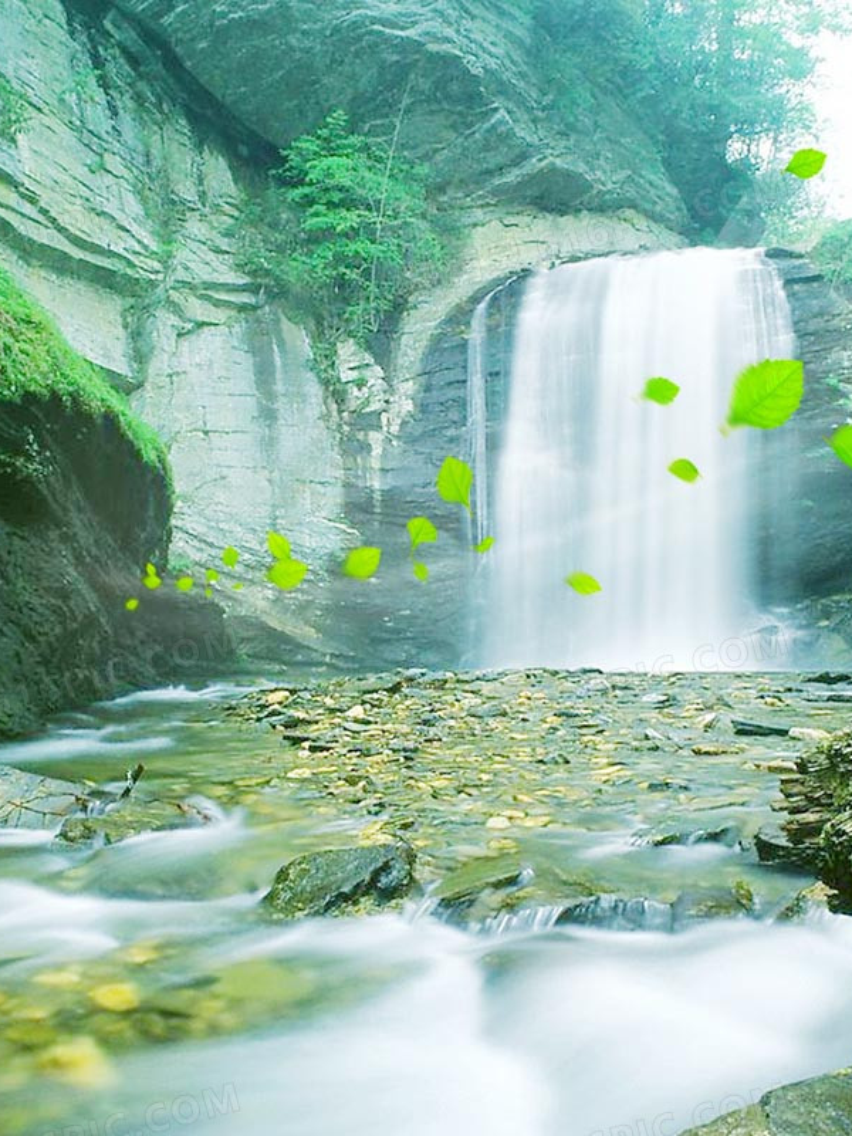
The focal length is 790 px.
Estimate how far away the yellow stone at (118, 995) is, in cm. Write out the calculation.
Endpoints: (90, 998), (140, 995)
True size ≈ 11.6 cm
Size in the image = √((140 - 90)² + (998 - 995)²) = 50 px
Depth = focal length · true size / size in the image = 790 · 11.6 / 50 = 183.3 cm
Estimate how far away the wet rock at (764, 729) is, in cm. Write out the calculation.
Endpoints: (731, 726), (789, 735)
True size ≈ 35.8 cm
Size in the image = √((789 - 731)² + (735 - 726)²) = 59 px
Depth = focal length · true size / size in the image = 790 · 35.8 / 59 = 479.4 cm
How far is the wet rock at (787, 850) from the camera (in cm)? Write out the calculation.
Endpoints: (753, 842), (814, 858)
True size ≈ 18.6 cm
Size in the image = √((814 - 753)² + (858 - 842)²) = 63 px
Depth = focal length · true size / size in the image = 790 · 18.6 / 63 = 233.2 cm
